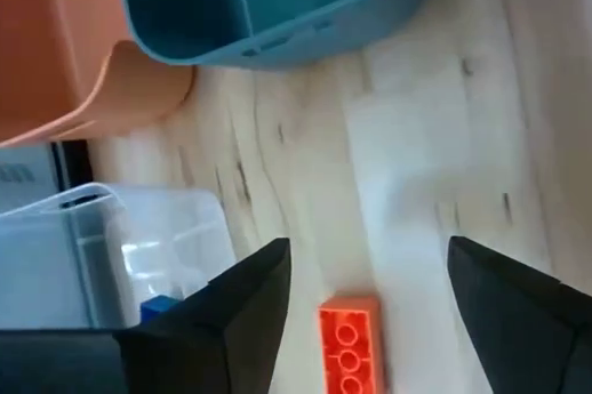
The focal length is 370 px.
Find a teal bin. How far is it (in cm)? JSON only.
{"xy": [241, 24], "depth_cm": 23.7}
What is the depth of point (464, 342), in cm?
21.1
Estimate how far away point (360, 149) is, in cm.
22.3
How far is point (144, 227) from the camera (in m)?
0.289
